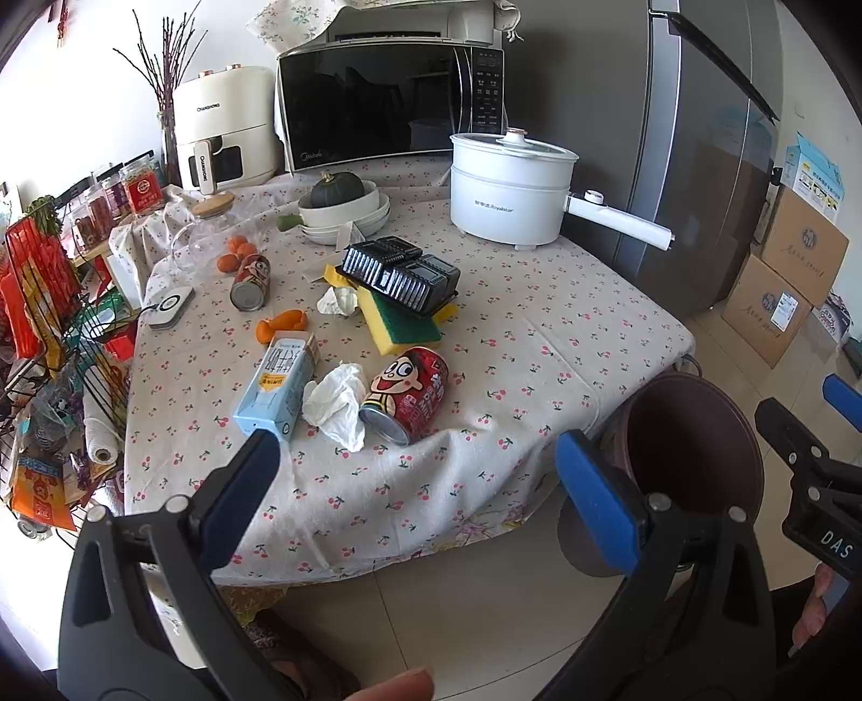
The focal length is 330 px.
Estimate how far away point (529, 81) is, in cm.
65.0
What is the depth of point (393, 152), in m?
0.59
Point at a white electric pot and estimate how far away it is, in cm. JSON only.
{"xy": [510, 183], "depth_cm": 46.4}
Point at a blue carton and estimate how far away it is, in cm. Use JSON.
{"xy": [270, 403], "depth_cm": 27.0}
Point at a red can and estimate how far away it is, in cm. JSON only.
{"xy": [405, 395], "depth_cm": 26.9}
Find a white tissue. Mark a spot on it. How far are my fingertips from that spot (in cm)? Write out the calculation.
Where the fingertips would meet: pixel (416, 426), depth ≈ 13.1 cm
White tissue: pixel (330, 405), depth ≈ 29.7 cm
Forward = object depth - fingertip depth = 29.7 - 13.1 = 16.6 cm
Right of the fingertips ≈ -8.0 cm
Down from the fingertips ≈ 2.6 cm
Straight-line distance = sqrt(forward^2 + right^2 + down^2) = sqrt(16.6^2 + (-8.0)^2 + 2.6^2) = 18.6 cm
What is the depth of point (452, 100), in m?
0.54
